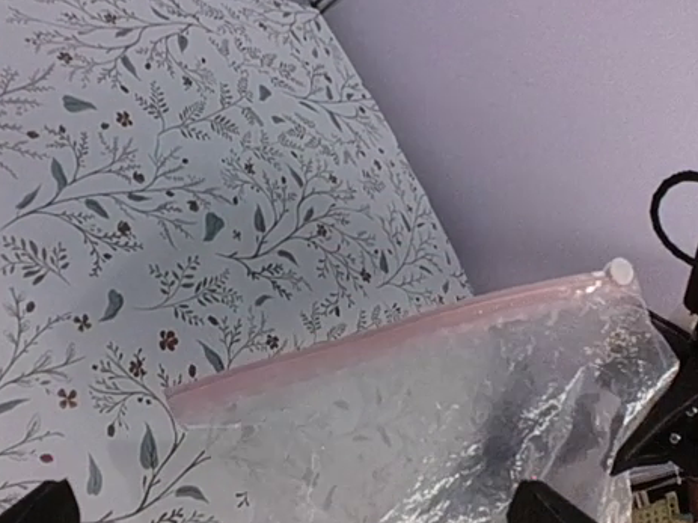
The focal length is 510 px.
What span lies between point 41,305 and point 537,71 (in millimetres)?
735

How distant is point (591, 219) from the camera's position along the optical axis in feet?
2.434

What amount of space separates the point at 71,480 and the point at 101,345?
0.095m

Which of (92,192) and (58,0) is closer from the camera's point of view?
(92,192)

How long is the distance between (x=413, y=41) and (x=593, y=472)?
76.1 cm

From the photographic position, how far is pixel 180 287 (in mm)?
388

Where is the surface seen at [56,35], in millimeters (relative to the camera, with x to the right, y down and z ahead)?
(-259, -206, 380)

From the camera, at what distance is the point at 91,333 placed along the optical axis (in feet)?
1.032

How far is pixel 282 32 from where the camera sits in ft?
2.268

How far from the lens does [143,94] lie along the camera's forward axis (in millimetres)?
438

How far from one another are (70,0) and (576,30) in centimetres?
68.6

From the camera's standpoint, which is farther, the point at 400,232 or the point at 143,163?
the point at 400,232

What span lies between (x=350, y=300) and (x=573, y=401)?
1.084ft

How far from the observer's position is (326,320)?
0.507 metres

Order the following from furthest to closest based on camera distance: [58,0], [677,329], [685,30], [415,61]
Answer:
[415,61], [685,30], [58,0], [677,329]

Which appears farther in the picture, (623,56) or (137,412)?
(623,56)

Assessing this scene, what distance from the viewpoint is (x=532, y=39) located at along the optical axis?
72.0 centimetres

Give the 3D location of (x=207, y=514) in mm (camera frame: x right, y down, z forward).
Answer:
(-96, 180, 324)

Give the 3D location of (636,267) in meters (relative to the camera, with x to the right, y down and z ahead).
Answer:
(0.450, 0.010, 0.719)

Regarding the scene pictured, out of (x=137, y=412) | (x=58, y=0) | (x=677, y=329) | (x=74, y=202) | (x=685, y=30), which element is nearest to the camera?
(x=677, y=329)

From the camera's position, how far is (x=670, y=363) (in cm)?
24.5

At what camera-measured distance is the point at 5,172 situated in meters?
0.304

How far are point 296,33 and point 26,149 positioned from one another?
499 mm
